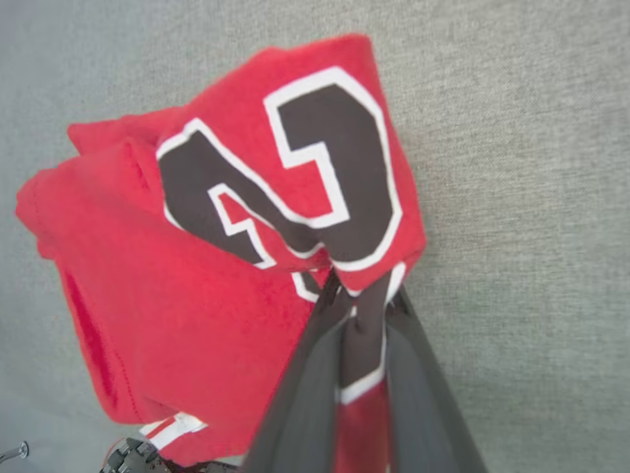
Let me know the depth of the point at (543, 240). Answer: approx. 4 in
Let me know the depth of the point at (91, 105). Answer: approx. 9 in
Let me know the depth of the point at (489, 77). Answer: approx. 4 in
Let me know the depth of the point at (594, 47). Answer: approx. 4 in
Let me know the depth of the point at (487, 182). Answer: approx. 5 in
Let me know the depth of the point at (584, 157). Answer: approx. 4 in
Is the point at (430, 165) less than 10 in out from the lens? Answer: yep
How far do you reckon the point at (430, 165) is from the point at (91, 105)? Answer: approx. 9 in
